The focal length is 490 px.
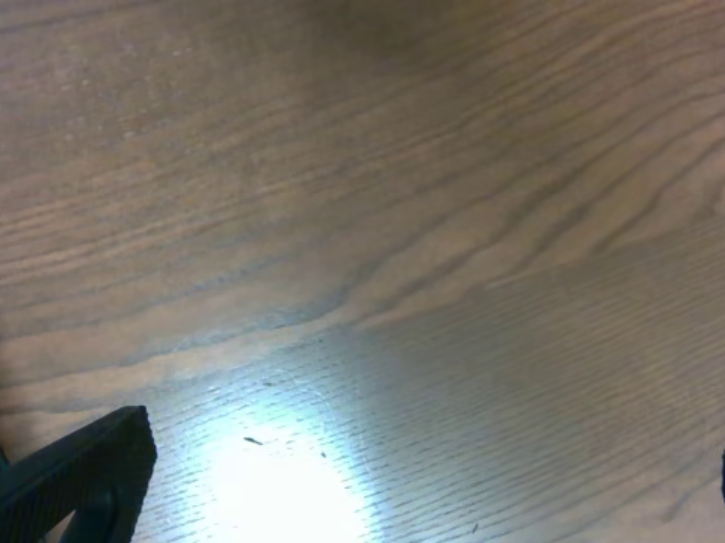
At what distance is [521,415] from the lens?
0.284 m

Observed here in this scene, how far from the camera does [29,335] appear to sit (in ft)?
0.857

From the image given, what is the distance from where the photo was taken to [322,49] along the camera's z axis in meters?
0.254

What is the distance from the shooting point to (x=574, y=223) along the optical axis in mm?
273

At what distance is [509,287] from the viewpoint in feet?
0.902

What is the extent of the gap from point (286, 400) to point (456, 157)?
16.3cm

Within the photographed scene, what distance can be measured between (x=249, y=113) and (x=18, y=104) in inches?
4.42

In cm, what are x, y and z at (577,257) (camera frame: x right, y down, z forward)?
(12.4, -0.8, 27.5)

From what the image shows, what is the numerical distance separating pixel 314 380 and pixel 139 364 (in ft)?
0.307

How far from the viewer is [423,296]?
10.72 inches

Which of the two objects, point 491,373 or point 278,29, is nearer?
point 278,29

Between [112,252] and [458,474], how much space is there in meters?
0.228

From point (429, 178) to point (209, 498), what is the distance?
216 mm

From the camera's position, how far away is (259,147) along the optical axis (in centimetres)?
25.7

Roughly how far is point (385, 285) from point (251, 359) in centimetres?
8.4

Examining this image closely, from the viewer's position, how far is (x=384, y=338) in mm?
274

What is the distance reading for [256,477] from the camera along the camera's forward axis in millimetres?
278

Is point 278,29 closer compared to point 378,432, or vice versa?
point 278,29

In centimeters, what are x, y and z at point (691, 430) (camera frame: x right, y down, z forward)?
(20.4, 9.9, 29.3)

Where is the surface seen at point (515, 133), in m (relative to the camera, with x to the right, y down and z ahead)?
(0.085, -0.076, 0.265)

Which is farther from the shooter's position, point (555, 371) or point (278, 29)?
point (555, 371)
